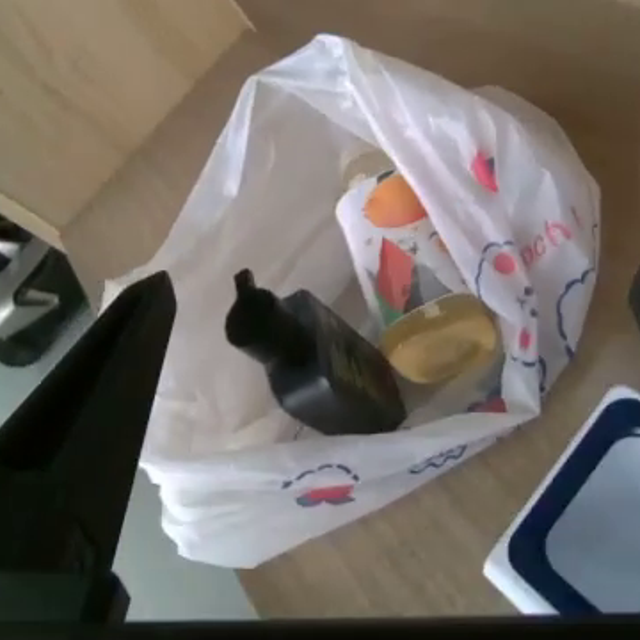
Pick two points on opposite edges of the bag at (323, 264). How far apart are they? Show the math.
Actual size ≈ 24.4 cm
Opposite edges: (231, 114), (448, 469)
Size in pixels = √((448 − 231)² + (469 − 114)²) = 416 px
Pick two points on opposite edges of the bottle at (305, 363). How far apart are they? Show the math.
Actual size ≈ 5.3 cm
Opposite edges: (276, 398), (342, 321)
Size in pixels = √((342 − 276)² + (398 − 321)²) = 101 px
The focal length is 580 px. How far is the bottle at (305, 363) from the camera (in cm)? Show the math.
Distance = focal length × actual size ÷ size in pixels = 580 × 5.3 ÷ 101 = 30.4 cm
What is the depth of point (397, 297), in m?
0.331
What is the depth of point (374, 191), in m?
0.372
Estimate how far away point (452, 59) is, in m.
0.489
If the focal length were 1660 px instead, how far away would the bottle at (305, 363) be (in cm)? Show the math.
Distance = focal length × actual size ÷ size in pixels = 1660 × 5.3 ÷ 101 = 87.1 cm
